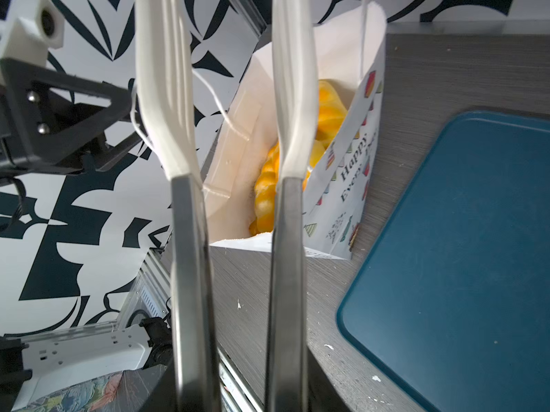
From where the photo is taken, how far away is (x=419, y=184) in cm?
39.9

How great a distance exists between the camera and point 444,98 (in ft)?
1.34

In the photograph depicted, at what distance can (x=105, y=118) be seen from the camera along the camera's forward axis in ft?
0.53

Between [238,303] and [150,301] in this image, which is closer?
[238,303]

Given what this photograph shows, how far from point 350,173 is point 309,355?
0.23 metres

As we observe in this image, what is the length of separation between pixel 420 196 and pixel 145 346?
0.54 metres

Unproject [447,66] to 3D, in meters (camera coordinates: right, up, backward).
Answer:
(0.272, 0.210, -0.417)

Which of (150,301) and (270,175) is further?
(150,301)

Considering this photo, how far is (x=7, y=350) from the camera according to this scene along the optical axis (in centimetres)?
26.7

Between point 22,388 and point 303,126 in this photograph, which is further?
point 22,388

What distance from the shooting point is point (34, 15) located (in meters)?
0.15

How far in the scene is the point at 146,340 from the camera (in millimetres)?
420

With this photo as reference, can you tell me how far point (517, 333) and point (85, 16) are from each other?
82.2cm

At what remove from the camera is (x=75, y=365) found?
1.021ft

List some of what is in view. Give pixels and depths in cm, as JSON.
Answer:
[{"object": "flat blue tray", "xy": [483, 250], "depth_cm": 34.9}]

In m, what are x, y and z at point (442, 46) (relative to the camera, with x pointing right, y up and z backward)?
(0.270, 0.245, -0.425)

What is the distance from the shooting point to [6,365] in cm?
25.6

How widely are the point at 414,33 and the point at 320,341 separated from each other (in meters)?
0.54
